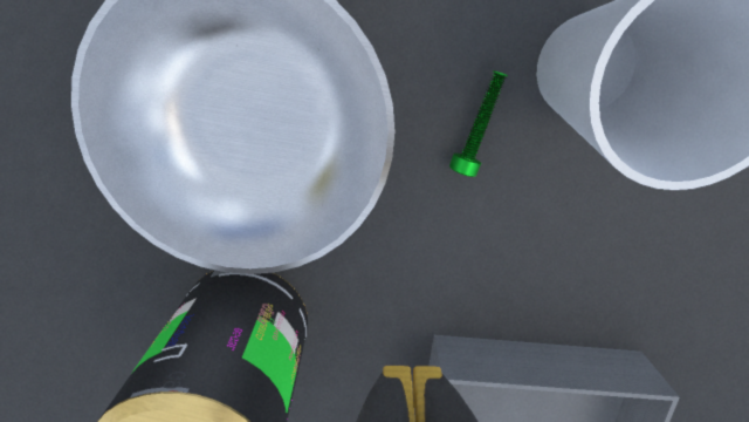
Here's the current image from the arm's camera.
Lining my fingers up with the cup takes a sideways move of 117 mm right.
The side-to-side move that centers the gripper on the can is 76 mm left.
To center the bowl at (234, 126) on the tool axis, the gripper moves 85 mm left and 52 mm up.
